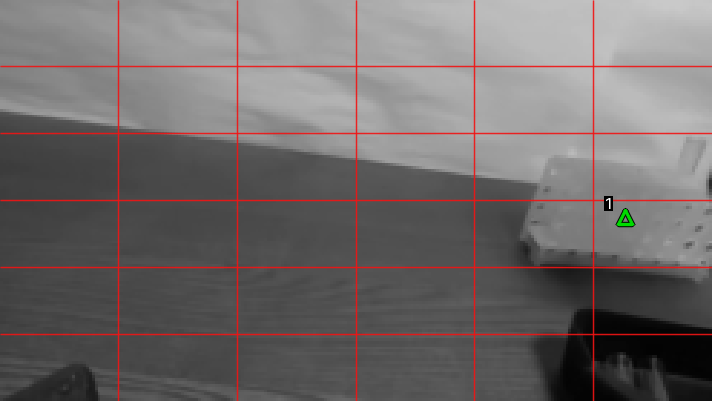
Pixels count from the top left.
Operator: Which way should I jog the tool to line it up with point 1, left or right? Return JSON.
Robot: {"estimate": "right"}
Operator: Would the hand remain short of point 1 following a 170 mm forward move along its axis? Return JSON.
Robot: {"estimate": true}
